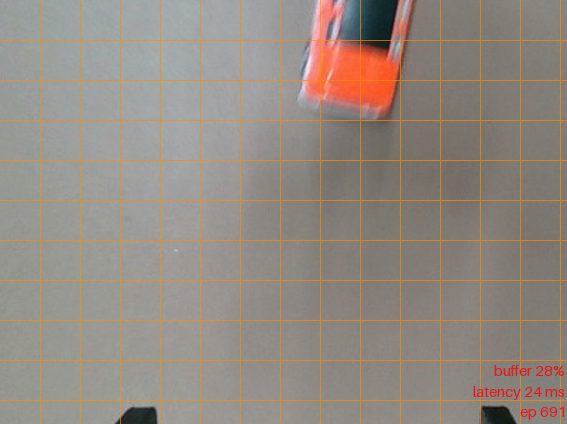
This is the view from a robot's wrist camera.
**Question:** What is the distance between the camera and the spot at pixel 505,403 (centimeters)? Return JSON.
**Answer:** {"answer_cm": 36.6}

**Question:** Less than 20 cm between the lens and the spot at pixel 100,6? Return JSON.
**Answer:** {"answer": false}

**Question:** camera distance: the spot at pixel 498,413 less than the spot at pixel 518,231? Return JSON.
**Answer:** {"answer": true}

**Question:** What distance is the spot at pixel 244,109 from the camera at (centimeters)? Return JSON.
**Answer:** {"answer_cm": 32.0}

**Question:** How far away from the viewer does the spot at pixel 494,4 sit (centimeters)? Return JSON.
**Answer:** {"answer_cm": 30.9}

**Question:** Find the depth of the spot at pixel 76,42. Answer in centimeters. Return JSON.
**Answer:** {"answer_cm": 31.1}

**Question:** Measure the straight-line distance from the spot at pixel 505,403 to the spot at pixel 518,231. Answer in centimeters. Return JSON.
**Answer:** {"answer_cm": 12.5}

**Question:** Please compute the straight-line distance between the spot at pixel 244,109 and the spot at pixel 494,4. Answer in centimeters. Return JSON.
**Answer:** {"answer_cm": 15.9}

